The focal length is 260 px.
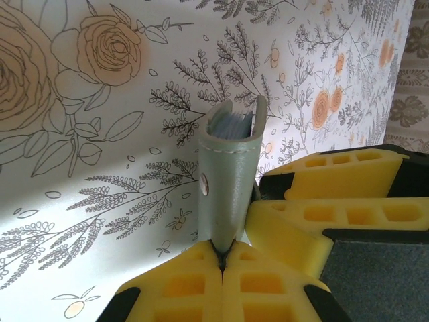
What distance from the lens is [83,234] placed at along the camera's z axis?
0.372 feet

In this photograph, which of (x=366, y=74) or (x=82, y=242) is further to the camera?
(x=366, y=74)

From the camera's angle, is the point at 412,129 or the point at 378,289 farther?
the point at 412,129

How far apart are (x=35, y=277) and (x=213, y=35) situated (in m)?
0.138

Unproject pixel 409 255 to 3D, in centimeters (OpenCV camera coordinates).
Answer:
(5.0, 2.4, 6.7)

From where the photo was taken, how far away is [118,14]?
0.333 ft

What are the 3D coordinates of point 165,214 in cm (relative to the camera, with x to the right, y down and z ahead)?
(-2.9, 3.0, 14.6)

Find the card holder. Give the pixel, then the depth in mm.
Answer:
[231, 175], 75 mm

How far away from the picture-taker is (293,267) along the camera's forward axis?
0.274 feet

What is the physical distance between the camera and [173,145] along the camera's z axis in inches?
5.44

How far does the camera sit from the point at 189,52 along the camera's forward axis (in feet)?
0.429

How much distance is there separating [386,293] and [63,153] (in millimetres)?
117

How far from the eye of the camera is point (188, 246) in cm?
16.7

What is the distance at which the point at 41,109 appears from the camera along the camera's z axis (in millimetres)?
91

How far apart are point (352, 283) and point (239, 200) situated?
0.132 feet

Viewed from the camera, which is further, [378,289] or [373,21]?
[373,21]

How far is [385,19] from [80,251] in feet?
1.455

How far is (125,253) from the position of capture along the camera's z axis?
132 millimetres
